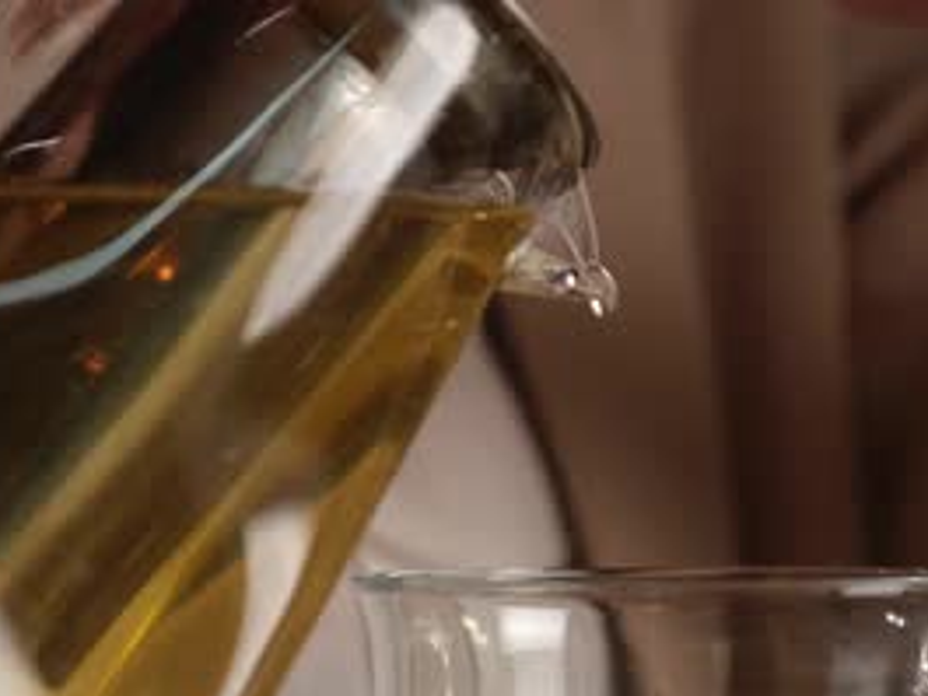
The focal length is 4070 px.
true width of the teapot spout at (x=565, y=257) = 1.9cm
